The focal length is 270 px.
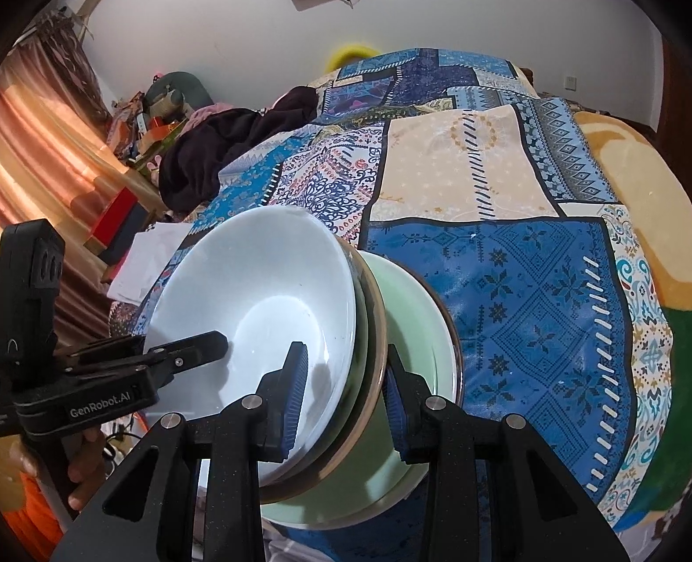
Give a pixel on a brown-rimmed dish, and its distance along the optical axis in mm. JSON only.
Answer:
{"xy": [377, 333], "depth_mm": 101}

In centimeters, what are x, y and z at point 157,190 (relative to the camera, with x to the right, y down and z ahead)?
(-120.8, -59.2, 136.8)

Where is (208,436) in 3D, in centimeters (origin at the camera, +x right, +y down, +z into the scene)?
(-4.0, 4.6, 6.3)

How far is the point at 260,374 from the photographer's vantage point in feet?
0.488

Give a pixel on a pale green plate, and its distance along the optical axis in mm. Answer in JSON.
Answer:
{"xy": [414, 346], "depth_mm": 144}

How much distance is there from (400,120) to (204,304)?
30.7cm

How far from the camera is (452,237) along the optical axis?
191 mm

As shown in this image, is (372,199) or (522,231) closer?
(522,231)

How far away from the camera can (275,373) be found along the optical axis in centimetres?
9.3

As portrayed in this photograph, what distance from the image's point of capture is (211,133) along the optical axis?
0.648m

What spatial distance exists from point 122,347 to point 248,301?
10.7 centimetres

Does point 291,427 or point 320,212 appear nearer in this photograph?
point 291,427

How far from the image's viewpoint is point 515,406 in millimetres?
120

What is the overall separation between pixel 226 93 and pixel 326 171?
1619 mm

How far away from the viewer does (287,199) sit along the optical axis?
1.104 ft

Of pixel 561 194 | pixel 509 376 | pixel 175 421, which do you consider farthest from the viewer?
pixel 561 194

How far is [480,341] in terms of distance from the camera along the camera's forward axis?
0.153 meters

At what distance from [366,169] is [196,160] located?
62.0 centimetres

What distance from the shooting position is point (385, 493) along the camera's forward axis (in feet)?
0.346
